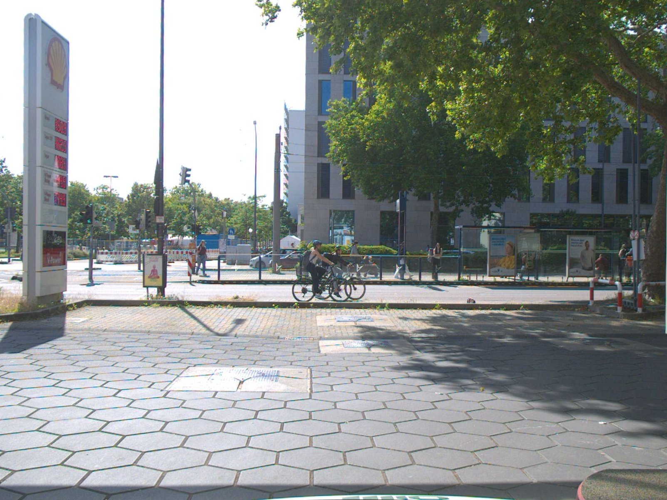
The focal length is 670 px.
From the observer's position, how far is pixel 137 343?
10478mm

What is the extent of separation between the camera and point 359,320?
544 inches

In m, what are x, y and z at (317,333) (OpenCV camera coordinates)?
(-0.30, 1.47, 12.54)

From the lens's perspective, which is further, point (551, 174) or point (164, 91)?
point (551, 174)

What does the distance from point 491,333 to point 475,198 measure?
44.4 metres

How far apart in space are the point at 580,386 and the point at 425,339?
4.47 meters

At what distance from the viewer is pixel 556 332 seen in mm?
12461

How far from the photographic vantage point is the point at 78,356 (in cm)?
914

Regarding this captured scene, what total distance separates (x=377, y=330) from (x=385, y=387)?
16.6 feet

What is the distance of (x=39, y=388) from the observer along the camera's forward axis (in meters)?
7.19

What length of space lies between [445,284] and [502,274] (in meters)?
2.94

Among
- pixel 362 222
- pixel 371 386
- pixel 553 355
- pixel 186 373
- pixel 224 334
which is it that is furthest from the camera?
pixel 362 222

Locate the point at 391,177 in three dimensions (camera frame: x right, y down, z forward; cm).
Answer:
(462, -546, 5321)

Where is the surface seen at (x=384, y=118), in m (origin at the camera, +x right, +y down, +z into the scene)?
(3.74, -9.16, 49.05)

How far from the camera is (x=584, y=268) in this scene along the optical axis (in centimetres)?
3072

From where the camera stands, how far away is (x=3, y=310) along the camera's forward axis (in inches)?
522

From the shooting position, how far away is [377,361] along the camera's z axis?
9567 mm

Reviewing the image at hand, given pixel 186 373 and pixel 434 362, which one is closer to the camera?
pixel 186 373

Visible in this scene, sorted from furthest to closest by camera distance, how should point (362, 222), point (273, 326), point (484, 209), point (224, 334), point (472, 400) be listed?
point (362, 222), point (484, 209), point (273, 326), point (224, 334), point (472, 400)

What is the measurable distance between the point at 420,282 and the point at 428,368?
21.1 meters

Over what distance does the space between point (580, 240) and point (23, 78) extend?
24329mm

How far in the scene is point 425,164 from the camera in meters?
50.0
